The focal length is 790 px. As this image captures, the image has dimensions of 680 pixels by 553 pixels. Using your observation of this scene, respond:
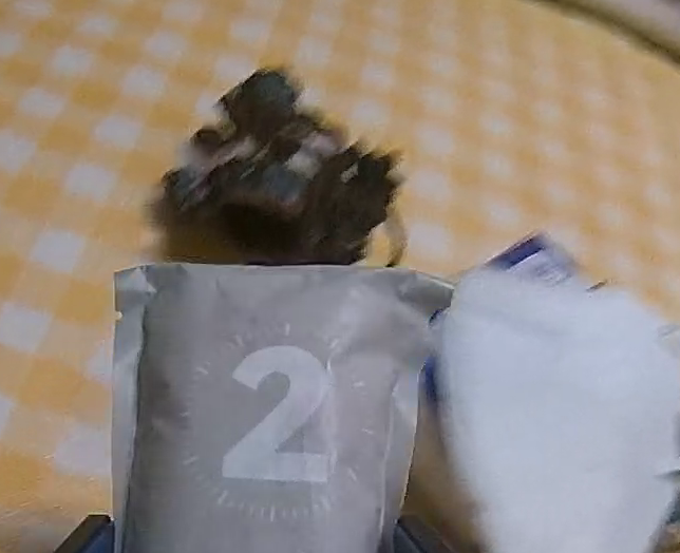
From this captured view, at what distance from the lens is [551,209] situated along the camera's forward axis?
1.418 feet

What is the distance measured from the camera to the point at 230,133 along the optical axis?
0.32m

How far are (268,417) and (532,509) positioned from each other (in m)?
0.15

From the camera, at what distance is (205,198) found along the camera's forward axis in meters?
0.30

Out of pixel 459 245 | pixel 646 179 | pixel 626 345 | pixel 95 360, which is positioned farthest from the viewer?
pixel 646 179

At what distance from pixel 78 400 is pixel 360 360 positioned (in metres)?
0.16

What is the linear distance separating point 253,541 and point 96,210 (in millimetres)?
226

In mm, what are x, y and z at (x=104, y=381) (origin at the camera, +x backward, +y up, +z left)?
(-273, -37, 85)

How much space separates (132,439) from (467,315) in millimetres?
171

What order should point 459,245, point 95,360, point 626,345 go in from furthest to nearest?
point 459,245 → point 626,345 → point 95,360

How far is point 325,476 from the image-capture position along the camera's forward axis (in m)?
0.13

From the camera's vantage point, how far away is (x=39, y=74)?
361 millimetres

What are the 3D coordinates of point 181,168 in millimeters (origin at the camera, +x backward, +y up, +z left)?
(-323, 46, 65)

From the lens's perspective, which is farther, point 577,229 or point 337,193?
point 577,229

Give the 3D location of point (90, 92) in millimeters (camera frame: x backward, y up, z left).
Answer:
(-364, 92, 119)

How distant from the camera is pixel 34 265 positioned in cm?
29.1

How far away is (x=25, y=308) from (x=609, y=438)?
0.22m

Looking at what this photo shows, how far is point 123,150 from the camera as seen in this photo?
0.35 metres

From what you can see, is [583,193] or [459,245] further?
[583,193]

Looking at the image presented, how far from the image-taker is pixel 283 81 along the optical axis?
328 millimetres

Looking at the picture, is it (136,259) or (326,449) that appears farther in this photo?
(136,259)

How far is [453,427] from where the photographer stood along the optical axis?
0.853 ft

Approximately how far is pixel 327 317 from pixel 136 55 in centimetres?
30.3
